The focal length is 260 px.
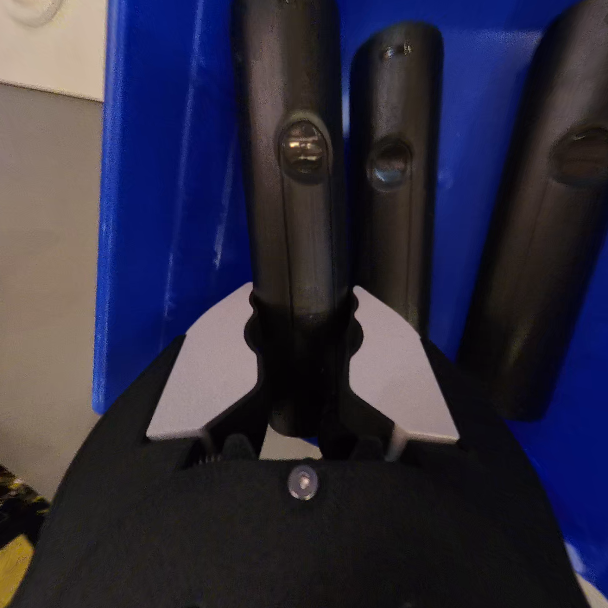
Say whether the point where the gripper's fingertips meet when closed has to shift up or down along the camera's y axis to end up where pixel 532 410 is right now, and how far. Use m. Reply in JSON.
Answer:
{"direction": "down", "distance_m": 0.059}

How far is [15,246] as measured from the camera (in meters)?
0.263

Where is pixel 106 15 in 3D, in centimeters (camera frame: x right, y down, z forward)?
(-13.9, -20.4, 18.0)

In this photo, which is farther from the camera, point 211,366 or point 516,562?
point 211,366

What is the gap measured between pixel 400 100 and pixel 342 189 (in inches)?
2.05

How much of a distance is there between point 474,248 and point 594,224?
4.3cm

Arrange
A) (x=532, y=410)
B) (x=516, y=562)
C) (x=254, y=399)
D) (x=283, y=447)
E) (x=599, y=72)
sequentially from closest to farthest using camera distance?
1. (x=516, y=562)
2. (x=254, y=399)
3. (x=599, y=72)
4. (x=532, y=410)
5. (x=283, y=447)

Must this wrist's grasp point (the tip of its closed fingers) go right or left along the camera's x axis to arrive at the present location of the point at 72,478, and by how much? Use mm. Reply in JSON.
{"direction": "left", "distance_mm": 48}

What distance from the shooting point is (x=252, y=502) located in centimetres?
4.6

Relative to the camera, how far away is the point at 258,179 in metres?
0.090

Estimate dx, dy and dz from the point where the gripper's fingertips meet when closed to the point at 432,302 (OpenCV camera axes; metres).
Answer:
(0.075, 0.008, 0.004)

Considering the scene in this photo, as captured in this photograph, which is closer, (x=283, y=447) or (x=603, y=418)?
(x=603, y=418)

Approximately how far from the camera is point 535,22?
0.378ft

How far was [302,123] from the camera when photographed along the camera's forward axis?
0.273 ft

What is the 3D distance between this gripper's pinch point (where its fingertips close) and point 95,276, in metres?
0.213

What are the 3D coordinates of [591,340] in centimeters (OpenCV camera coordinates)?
(13.9, 1.8, 12.3)

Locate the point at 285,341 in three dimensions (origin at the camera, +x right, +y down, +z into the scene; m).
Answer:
(-0.008, 0.016, 0.107)

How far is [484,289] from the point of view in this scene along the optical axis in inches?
4.83

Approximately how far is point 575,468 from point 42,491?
53.9 cm

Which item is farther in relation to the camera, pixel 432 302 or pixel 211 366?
pixel 432 302

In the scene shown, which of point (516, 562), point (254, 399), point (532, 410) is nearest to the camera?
point (516, 562)

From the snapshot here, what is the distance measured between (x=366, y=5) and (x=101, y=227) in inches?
6.76

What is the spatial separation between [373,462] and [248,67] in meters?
0.118

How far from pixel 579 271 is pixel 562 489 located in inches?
3.83

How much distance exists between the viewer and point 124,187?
8.2 centimetres

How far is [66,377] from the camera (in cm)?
27.4

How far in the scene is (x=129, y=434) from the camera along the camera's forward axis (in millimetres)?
60
